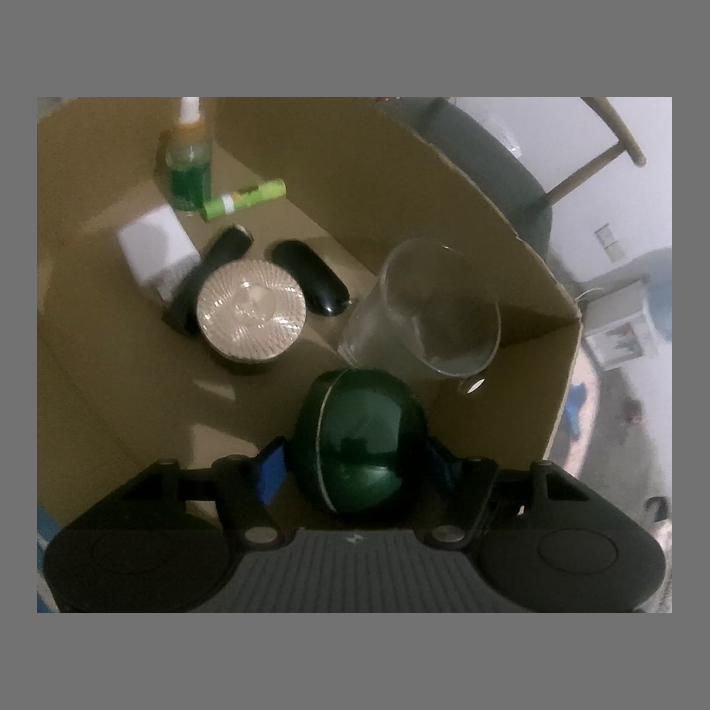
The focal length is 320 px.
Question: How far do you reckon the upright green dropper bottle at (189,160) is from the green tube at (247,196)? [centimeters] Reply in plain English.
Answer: Going straight from the upright green dropper bottle at (189,160) to the green tube at (247,196) covers 5.7 centimetres.

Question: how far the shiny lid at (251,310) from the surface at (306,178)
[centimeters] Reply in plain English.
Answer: From the shiny lid at (251,310) to the surface at (306,178) it is 11.8 centimetres.

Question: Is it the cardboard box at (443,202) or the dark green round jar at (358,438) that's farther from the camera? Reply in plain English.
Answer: Of the cardboard box at (443,202) and the dark green round jar at (358,438), the one with the larger depth is the cardboard box.

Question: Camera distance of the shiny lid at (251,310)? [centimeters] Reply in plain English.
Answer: Measured from the camera, the shiny lid at (251,310) is 15.1 centimetres away.

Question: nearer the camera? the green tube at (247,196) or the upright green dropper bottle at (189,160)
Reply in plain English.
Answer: Comparing the green tube at (247,196) and the upright green dropper bottle at (189,160), the smaller distance from the camera belongs to the upright green dropper bottle.

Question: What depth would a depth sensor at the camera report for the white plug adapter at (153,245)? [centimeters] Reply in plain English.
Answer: Along the camera's viewing axis, the white plug adapter at (153,245) is 15.4 centimetres out.

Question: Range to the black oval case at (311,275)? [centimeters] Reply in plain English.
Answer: The estimated depth of the black oval case at (311,275) from the camera is 20.1 centimetres.

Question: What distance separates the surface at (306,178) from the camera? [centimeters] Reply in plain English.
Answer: From where the picture was taken, the surface at (306,178) is about 20.3 centimetres away.

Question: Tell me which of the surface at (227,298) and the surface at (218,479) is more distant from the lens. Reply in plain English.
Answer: Comparing how far the surface at (227,298) and the surface at (218,479) are from the camera, the farther is the surface at (227,298).

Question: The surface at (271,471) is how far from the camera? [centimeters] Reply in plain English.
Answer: The depth of the surface at (271,471) is 10.6 centimetres.

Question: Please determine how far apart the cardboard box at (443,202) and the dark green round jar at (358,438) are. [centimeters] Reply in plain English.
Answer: Measured in 3D, the distance from the cardboard box at (443,202) to the dark green round jar at (358,438) is 13.4 centimetres.

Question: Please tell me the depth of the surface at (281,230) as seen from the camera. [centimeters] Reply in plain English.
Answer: Relative to the camera, the surface at (281,230) sits at a depth of 21.9 centimetres.

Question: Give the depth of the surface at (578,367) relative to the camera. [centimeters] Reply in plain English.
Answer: The range from the camera to the surface at (578,367) is 32.3 centimetres.

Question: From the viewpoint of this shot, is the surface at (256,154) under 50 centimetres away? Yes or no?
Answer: yes

